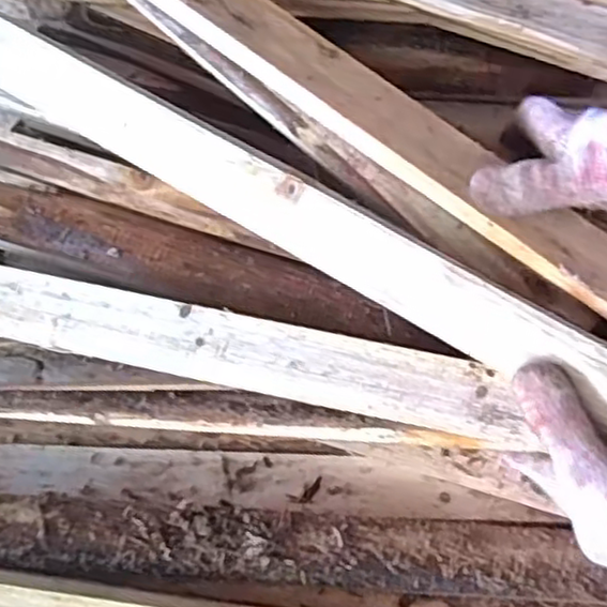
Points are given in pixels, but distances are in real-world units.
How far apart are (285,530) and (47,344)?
6.97 inches

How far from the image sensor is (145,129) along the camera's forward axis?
453mm

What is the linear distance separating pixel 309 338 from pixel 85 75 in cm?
20.9

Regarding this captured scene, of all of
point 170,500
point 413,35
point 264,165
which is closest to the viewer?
point 264,165

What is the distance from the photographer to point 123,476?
48.4 cm

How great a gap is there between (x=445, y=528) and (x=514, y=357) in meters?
0.136

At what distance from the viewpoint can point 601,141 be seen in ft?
1.237

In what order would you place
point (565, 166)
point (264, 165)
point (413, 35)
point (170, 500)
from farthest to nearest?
point (413, 35) → point (170, 500) → point (264, 165) → point (565, 166)

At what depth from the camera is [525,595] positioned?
1.478ft

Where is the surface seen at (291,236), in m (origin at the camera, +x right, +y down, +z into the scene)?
(-0.006, -0.038, 0.426)

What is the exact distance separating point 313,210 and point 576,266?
14.5 cm

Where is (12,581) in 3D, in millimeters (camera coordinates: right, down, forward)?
(-158, 152, 426)

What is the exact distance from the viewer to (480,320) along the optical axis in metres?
0.390

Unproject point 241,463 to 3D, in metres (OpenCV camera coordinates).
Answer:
(-0.039, 0.103, 0.491)

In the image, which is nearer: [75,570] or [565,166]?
[565,166]

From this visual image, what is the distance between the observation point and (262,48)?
42.7 cm

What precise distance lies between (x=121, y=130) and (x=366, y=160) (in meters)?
0.149

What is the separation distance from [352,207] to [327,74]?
8.0 centimetres

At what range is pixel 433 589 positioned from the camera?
0.447 m

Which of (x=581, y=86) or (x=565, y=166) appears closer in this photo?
(x=565, y=166)

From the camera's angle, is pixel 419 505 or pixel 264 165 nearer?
pixel 264 165

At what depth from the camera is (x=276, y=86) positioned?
0.429 meters

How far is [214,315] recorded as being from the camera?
43.4 centimetres
